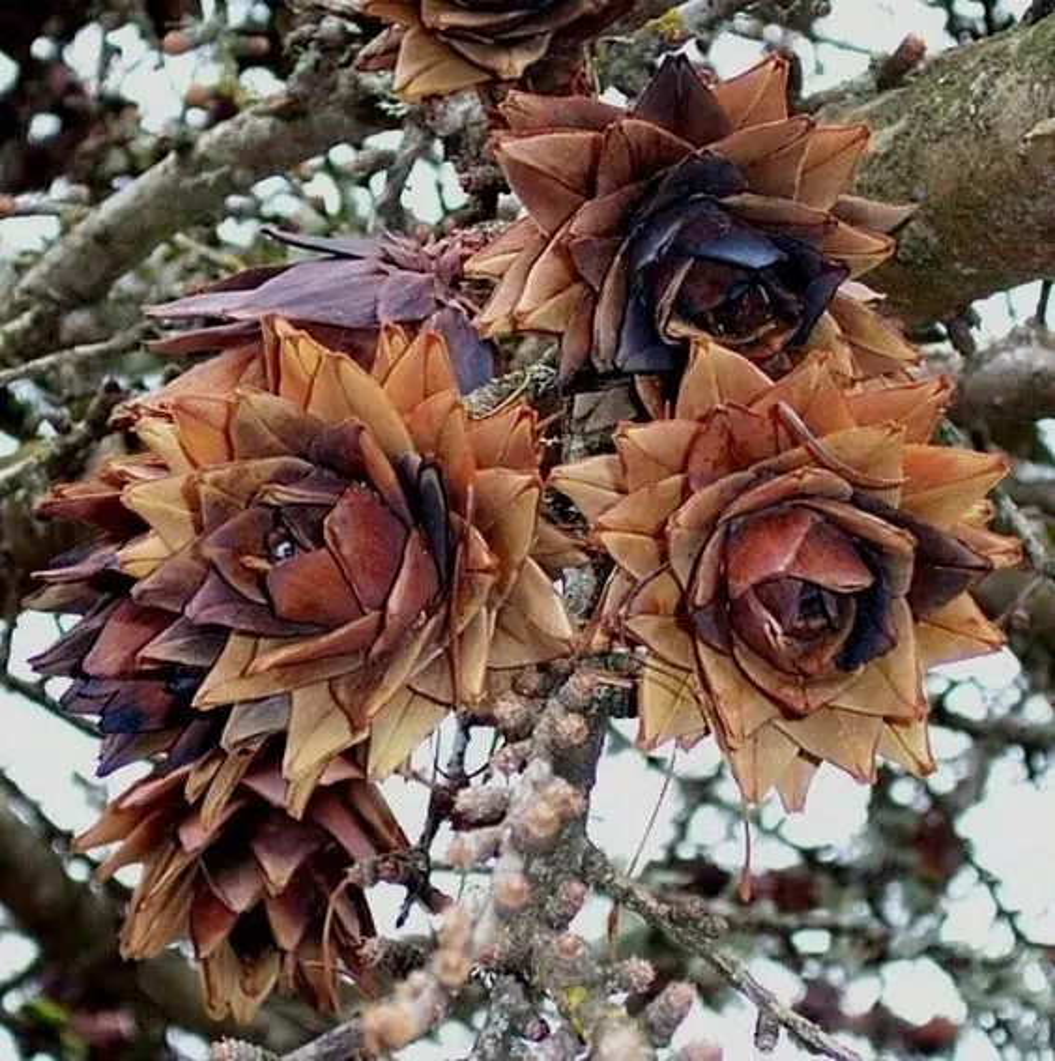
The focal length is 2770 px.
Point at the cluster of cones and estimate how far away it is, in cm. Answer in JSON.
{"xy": [438, 532], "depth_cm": 31.4}
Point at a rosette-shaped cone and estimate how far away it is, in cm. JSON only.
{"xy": [307, 564], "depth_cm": 30.9}
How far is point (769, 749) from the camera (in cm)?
31.9
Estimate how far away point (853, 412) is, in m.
0.314
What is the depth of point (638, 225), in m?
0.337
